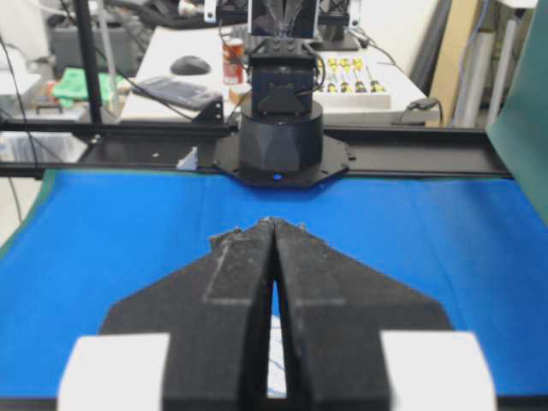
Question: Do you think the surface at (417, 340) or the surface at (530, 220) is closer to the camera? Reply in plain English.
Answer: The nearer to the camera, of the surface at (417, 340) and the surface at (530, 220), is the surface at (417, 340).

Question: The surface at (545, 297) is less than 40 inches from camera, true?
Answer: Yes

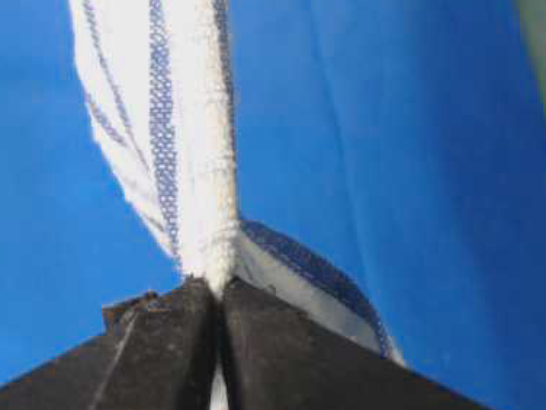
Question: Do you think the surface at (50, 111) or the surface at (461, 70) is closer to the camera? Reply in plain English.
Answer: The nearer to the camera, of the surface at (50, 111) and the surface at (461, 70), is the surface at (50, 111).

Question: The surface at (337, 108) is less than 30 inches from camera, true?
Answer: Yes

